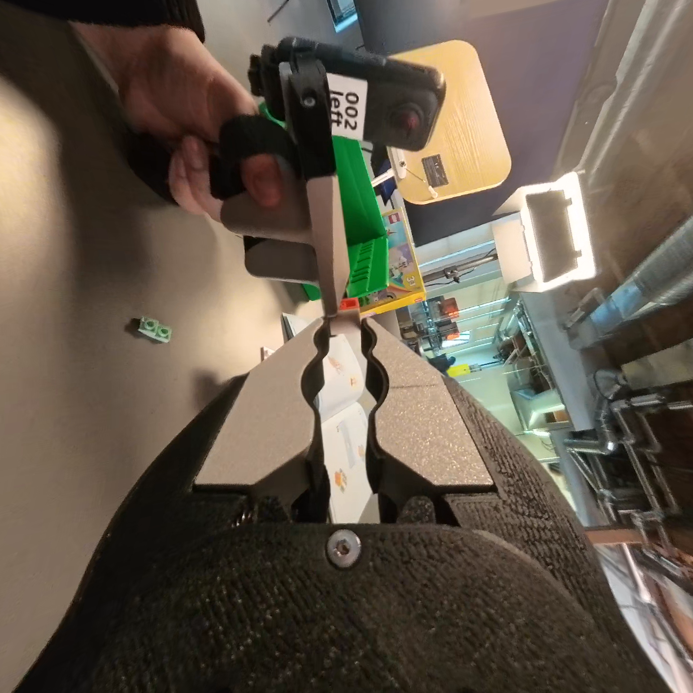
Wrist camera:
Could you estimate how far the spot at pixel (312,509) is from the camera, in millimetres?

234mm.

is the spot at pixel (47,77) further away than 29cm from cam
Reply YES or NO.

NO.

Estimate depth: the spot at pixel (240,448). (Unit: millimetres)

72mm.

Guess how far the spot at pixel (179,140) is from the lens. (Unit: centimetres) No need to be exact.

18cm.

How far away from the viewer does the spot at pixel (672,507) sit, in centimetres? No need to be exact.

354cm.

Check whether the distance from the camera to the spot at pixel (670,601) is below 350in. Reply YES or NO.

YES.

